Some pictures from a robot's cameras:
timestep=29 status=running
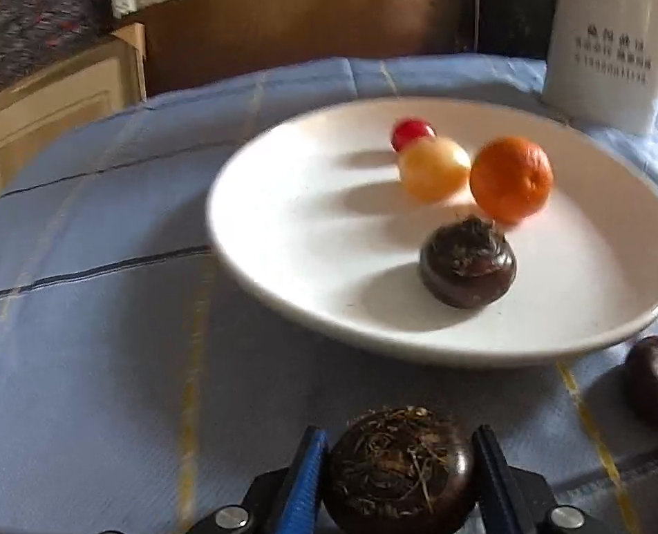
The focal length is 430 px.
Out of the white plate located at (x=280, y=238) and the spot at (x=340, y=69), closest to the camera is the white plate located at (x=280, y=238).
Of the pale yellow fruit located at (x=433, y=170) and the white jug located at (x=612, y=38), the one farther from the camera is the white jug.
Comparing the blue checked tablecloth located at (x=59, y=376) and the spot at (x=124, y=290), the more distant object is the spot at (x=124, y=290).
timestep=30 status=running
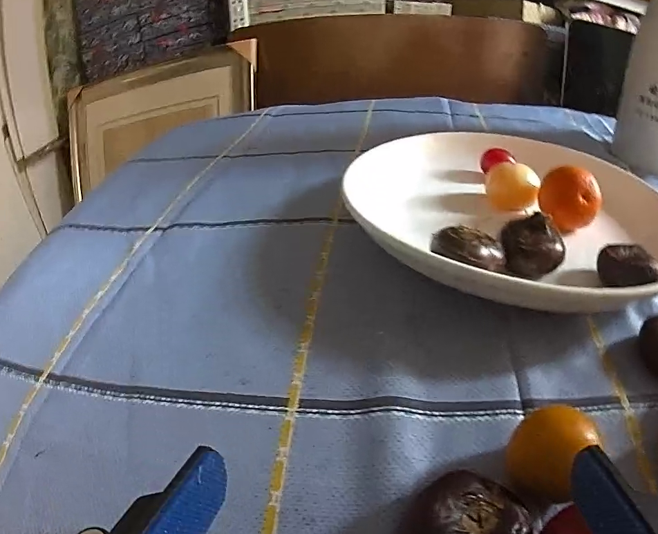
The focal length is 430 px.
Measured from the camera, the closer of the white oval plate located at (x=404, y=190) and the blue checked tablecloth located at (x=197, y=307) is the blue checked tablecloth.
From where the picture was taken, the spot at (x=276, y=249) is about 29 cm away.
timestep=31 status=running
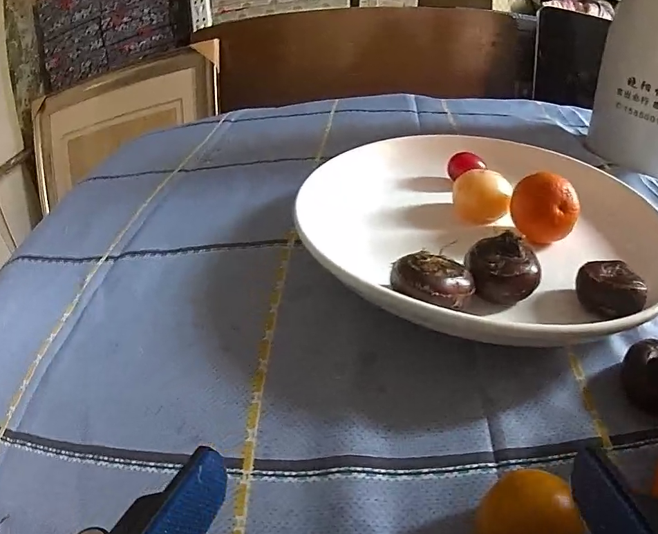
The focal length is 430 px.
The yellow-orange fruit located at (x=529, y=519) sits 10 cm from the camera.
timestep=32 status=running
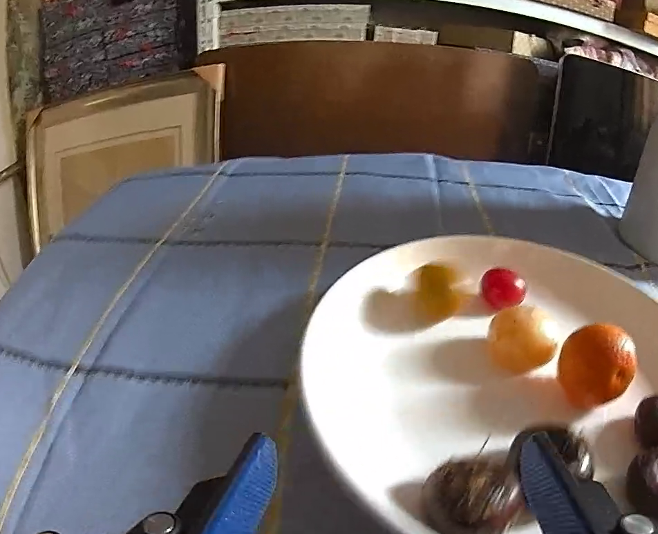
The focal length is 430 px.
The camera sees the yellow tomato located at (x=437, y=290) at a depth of 26 cm.
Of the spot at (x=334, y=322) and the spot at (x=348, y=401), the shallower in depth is the spot at (x=348, y=401).
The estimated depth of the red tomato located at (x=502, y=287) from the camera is 27 cm.
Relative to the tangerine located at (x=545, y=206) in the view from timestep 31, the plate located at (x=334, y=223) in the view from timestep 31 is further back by 4 cm.
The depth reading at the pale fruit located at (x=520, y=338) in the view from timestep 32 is 22 cm.
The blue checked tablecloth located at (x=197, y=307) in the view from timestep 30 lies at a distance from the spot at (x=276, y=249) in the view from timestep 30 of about 7 cm.
